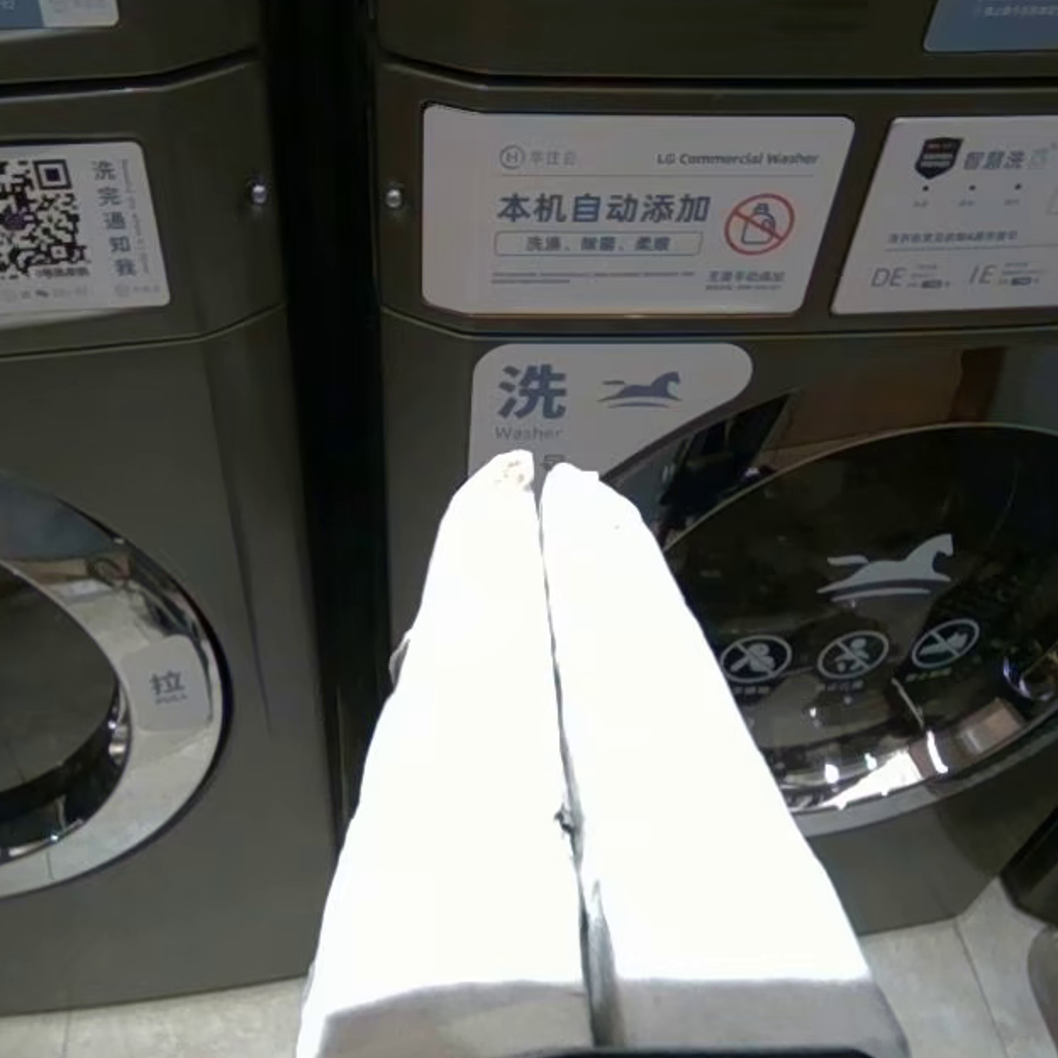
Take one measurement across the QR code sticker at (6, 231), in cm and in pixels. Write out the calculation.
True span ~ 5.6 cm
Endpoints: (2, 159), (10, 279)
Span in the image = sqrt((10 - 2)**2 + (279 - 159)**2) = 120 px
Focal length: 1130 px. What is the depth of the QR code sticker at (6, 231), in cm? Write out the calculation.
Depth = focal length * true span / span in the image = 1130 * 5.6 / 120 = 52.7 cm
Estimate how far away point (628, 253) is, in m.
0.543
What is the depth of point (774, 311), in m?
0.574
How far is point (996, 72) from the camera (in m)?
0.481
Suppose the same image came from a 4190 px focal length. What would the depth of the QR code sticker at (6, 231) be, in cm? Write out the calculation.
Depth = focal length * true span / span in the image = 4190 * 5.6 / 120 = 195.5 cm
